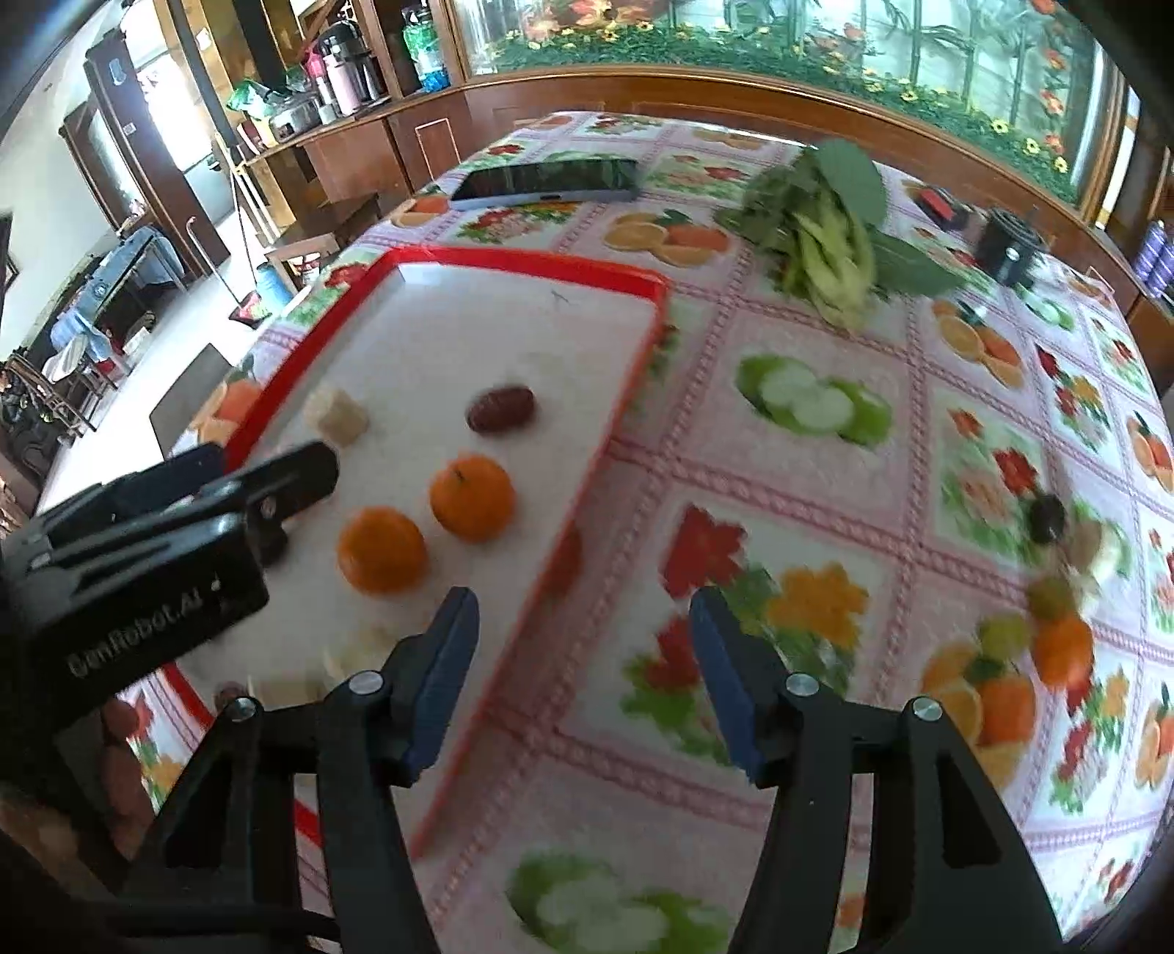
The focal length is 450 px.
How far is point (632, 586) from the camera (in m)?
0.17
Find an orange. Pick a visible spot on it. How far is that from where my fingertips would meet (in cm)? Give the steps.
Where the fingertips would meet: pixel (586, 608), depth ≈ 12.9 cm
Orange: pixel (470, 494), depth ≈ 16.9 cm
Ahead = object depth − fingertip depth = 16.9 − 12.9 = 4.0 cm
Right of the fingertips ≈ -4.4 cm
Down from the fingertips ≈ -3.2 cm
Distance = √(ahead² + right² + down²) = √(4.0² + (-4.4)² + (-3.2)²) = 6.8 cm
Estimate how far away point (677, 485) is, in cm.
19.0
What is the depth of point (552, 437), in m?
0.20
